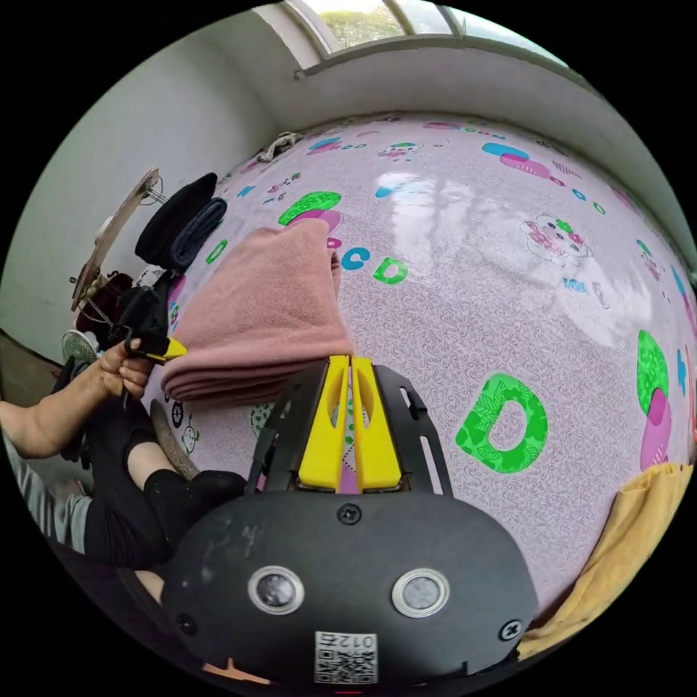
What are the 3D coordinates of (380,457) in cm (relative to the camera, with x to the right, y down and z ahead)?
(1.2, 3.6, 6.6)

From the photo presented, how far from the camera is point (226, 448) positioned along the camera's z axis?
0.816ft

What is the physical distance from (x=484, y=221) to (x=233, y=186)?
122.7 centimetres

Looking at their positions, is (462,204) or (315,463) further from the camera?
(462,204)

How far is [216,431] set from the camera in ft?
0.864

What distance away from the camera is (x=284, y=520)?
41 mm

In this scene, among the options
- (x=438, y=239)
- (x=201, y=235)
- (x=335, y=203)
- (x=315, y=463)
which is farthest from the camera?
(x=201, y=235)

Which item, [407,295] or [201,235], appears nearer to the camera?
[407,295]

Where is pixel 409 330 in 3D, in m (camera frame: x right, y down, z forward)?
(0.067, -0.028, 0.215)

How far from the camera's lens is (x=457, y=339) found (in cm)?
19.3

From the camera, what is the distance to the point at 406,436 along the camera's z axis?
0.072 meters

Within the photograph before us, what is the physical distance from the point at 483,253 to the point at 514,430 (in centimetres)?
21.5

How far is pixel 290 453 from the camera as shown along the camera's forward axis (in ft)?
0.214

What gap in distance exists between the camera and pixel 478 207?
0.775 ft

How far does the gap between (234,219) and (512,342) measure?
30.32 inches

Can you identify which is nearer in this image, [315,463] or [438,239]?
[315,463]

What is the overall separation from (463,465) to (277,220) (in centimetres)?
55.2

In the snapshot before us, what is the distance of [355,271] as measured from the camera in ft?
0.870

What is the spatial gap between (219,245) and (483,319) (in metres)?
0.663

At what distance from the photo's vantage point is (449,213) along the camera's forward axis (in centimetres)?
25.1

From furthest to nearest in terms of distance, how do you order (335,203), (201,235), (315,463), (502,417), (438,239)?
(201,235) → (335,203) → (438,239) → (502,417) → (315,463)

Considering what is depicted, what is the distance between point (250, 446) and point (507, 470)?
29.5 cm

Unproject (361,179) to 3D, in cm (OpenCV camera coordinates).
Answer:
(3.2, -39.4, 35.7)
